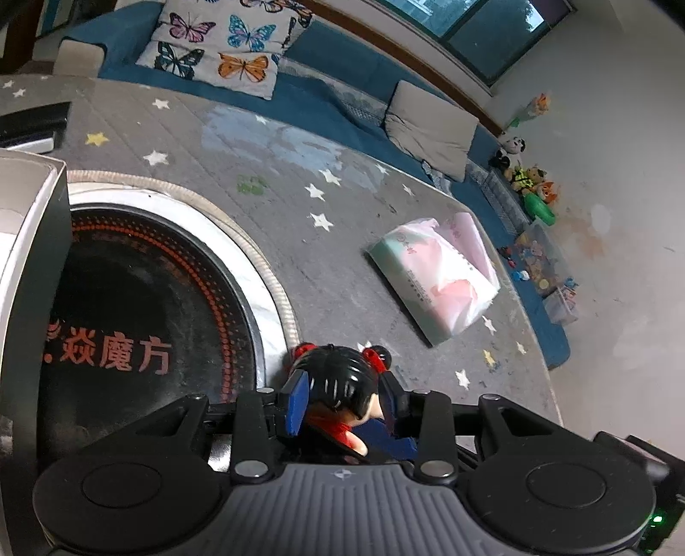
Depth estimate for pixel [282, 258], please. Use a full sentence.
The camera sees pixel [282, 258] at a depth of 269 millimeters.

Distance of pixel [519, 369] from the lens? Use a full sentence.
In camera coordinates, pixel [519, 369] has a depth of 410 millimeters.

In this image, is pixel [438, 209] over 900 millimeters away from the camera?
No

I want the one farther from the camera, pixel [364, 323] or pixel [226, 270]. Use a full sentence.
As for pixel [364, 323] and pixel [226, 270], the farther away is pixel [364, 323].

